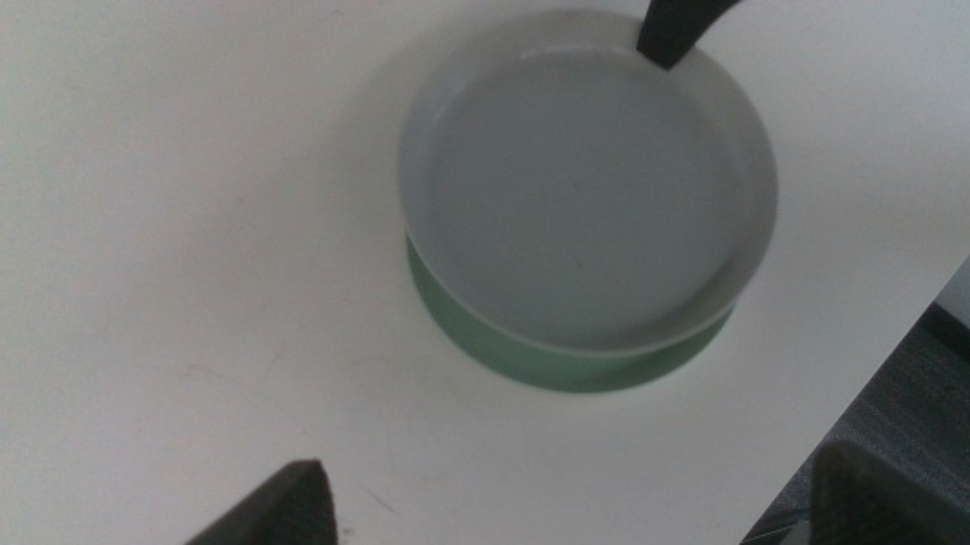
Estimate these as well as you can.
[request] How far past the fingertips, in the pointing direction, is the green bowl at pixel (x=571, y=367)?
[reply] about 0.255 meters
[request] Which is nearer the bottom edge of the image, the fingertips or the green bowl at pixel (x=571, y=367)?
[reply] the fingertips
